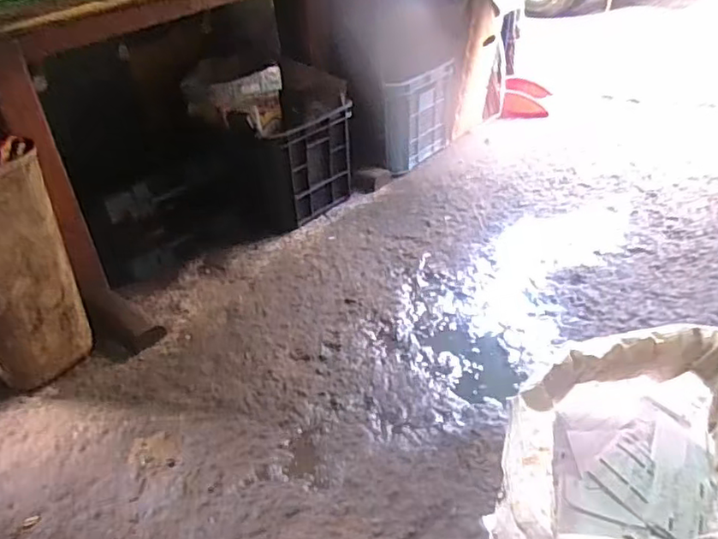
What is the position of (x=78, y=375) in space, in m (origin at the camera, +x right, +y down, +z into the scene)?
(-0.650, 0.245, 1.311)

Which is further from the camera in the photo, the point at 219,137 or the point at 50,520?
the point at 219,137

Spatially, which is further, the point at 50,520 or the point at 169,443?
the point at 169,443

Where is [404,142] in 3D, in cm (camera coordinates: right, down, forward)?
(14.4, -41.0, 199.2)

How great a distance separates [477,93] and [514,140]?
0.715 feet

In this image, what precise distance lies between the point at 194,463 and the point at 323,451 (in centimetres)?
25.5

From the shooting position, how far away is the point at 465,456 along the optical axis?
1.10 metres

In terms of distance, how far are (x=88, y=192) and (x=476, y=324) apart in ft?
3.36

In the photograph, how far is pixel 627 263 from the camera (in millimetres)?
1570

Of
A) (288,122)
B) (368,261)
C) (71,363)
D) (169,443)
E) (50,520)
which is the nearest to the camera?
(50,520)

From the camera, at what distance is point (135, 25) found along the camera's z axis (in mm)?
1372

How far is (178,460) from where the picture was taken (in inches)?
43.84

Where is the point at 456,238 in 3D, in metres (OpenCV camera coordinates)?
(0.279, -0.085, 1.738)

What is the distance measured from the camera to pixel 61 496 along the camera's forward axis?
1.05m

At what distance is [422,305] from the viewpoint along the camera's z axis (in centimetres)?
150.8

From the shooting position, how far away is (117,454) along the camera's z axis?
1.14 m

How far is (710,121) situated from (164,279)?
1.92m

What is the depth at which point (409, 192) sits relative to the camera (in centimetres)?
195.1

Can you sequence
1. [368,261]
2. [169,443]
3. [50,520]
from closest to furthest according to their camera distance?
1. [50,520]
2. [169,443]
3. [368,261]

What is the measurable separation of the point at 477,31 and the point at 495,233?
71.3 centimetres

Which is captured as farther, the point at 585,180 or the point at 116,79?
the point at 585,180

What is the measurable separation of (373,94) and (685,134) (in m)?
1.10

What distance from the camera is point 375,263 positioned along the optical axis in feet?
5.43
